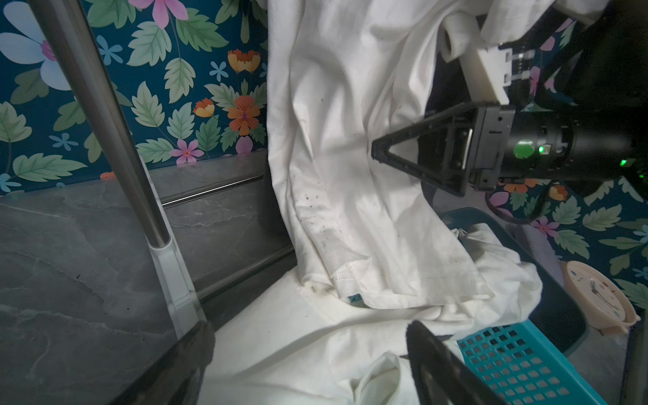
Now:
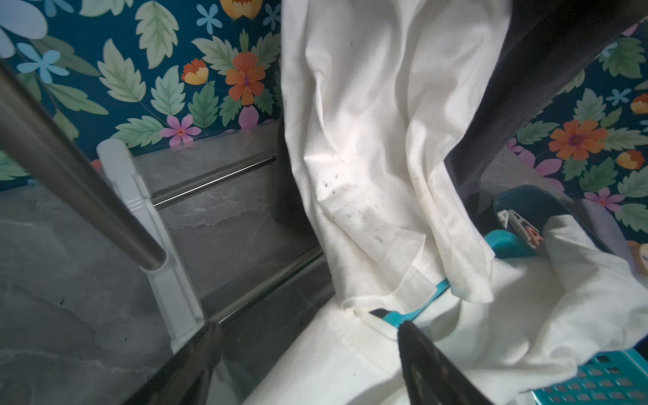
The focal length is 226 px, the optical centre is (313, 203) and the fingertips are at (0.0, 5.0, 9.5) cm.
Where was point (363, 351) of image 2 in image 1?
[315, 301]
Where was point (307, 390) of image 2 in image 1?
[271, 321]
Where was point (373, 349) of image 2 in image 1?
[323, 302]
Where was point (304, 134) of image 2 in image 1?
[286, 159]
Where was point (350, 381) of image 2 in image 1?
[303, 320]
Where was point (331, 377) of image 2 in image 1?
[289, 315]
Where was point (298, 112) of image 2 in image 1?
[279, 142]
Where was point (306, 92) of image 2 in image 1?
[285, 129]
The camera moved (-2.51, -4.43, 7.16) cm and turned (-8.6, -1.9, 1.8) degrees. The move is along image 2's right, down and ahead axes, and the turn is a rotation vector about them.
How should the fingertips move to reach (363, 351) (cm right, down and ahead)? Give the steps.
Match in image 1: (315, 301)
Lens distortion: small
With the camera's turn undone = (315, 301) rotated by (8.6, 1.9, -1.8) degrees = (325, 263)
Disparity in y = 263 - 351 = -88 px
Pixels from centre = 263 - 203 = 60 px
Depth = (focal length · move down - pixels from centre · move ahead) / disparity = (226 · (-4.43) - 60 · 7.16) / (-88) = (-1001.18 - 429.6) / (-88) = -1430.78 / (-88) = 16.3 cm
Right of the camera ≈ 3.6 cm
Down from the camera ≈ 10.0 cm
Offset = (right, down, depth) - fingertips = (3.6, 10.0, 16.3) - (0.0, 5.0, 9.5) = (3.6, 5.0, 6.8) cm
Between the fingers? no
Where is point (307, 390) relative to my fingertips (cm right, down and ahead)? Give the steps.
Match in image 1: (271, 321)
Lens distortion: small
With the camera's turn undone = (271, 321) rotated by (8.6, 1.9, -1.8) degrees = (284, 281)
Disparity in y = 281 - 390 = -109 px
Pixels from centre = 281 - 203 = 78 px
Depth = (focal length · move down - pixels from centre · move ahead) / disparity = (226 · (-4.43) - 78 · 7.16) / (-109) = (-1001.18 - 558.48) / (-109) = -1559.66 / (-109) = 14.3 cm
Right of the camera ≈ -0.4 cm
Down from the camera ≈ 11.1 cm
Offset = (right, down, depth) - fingertips = (-0.4, 11.1, 14.3) - (0.0, 5.0, 9.5) = (-0.4, 6.1, 4.8) cm
Between the fingers? no
